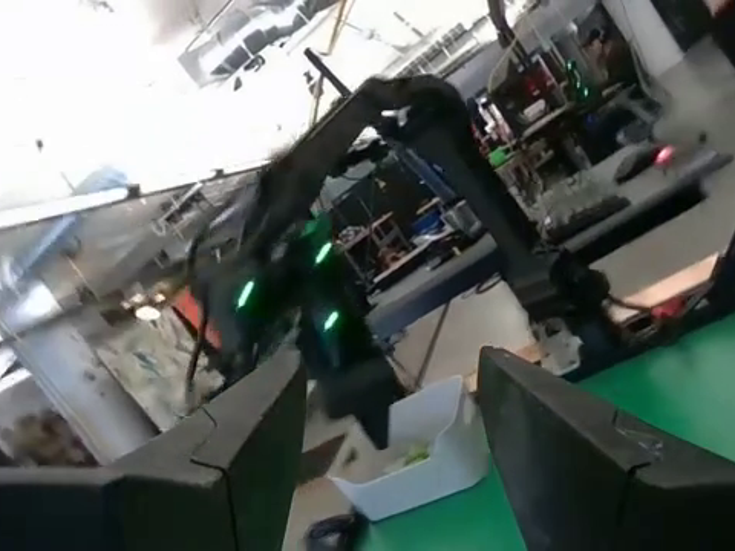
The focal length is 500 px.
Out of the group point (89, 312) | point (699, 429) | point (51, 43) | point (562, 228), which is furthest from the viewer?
point (89, 312)

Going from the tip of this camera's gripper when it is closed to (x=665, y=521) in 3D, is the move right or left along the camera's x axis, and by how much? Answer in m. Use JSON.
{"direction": "right", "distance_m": 0.025}

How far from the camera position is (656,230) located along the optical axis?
0.92 metres

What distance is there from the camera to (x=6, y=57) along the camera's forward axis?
10.903 ft

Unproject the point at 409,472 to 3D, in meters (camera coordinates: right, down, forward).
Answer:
(0.049, 0.232, 0.584)

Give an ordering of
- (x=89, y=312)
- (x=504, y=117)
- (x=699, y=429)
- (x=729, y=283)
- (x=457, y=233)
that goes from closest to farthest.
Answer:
(x=699, y=429) < (x=729, y=283) < (x=457, y=233) < (x=504, y=117) < (x=89, y=312)

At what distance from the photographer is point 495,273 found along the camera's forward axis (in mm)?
1001

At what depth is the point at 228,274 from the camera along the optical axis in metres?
0.41

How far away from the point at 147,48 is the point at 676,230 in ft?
13.95

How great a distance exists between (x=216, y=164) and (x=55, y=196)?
1456mm

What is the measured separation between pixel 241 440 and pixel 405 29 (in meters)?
5.06

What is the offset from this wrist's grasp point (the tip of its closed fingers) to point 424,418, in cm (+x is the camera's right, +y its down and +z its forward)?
(7.4, 18.2, 59.0)

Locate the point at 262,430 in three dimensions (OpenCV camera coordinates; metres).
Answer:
(-0.015, 0.023, 0.071)

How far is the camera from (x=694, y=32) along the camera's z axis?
467.4 cm

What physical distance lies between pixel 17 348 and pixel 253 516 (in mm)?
5794

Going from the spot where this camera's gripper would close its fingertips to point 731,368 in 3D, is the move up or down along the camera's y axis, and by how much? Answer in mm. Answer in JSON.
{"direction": "down", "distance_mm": 71}

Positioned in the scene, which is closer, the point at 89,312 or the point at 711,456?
the point at 711,456

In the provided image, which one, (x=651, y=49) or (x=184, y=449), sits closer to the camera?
(x=184, y=449)

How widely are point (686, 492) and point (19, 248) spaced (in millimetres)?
5557

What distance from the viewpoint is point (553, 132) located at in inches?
158.20

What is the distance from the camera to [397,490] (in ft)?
1.96

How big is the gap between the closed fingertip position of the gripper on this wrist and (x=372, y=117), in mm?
451

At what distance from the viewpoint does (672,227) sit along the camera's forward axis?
911mm

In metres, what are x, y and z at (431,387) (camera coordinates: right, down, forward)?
(0.087, 0.155, 0.686)

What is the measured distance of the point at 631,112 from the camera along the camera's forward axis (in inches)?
164.75

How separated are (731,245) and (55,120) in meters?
4.62

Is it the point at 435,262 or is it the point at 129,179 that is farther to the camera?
the point at 129,179
